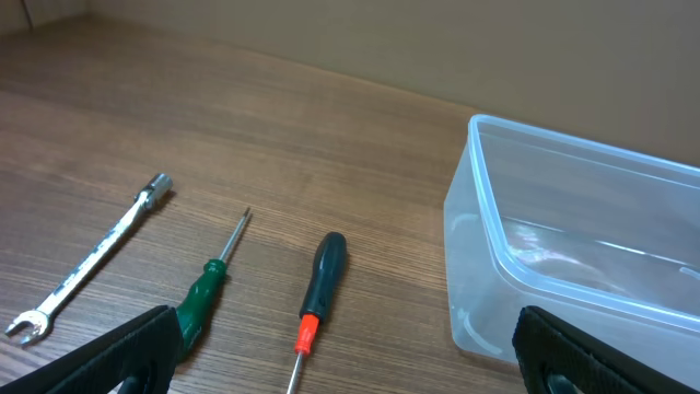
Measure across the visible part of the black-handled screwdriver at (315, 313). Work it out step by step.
Physical span ≈ 1.8 cm
Opposite edges: (300, 309), (326, 317)
Span in the image = sqrt((326 - 300)^2 + (317 - 309)^2) = 27 px
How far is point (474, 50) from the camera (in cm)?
52.9
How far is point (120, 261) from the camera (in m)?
0.248
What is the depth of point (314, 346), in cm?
22.8
